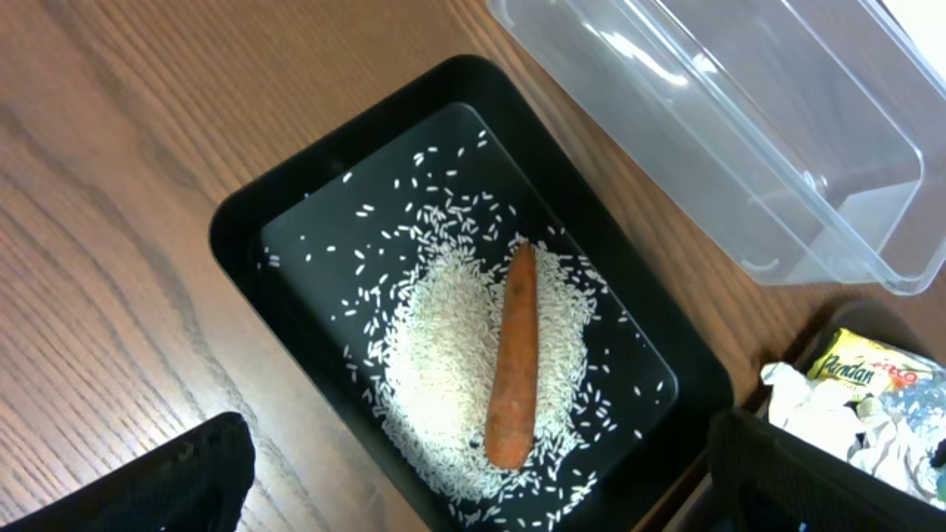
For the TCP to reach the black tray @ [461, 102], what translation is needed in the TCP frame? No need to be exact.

9 millimetres to the left, 31 millimetres up, 251 millimetres forward

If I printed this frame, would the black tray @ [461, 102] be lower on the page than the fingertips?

no

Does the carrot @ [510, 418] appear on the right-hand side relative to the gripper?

yes

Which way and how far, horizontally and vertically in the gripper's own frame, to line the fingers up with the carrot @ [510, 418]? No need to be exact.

19 millimetres to the right, 118 millimetres down

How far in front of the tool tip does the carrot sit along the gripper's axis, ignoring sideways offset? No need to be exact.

roughly 129 millimetres

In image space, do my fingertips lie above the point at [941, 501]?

yes

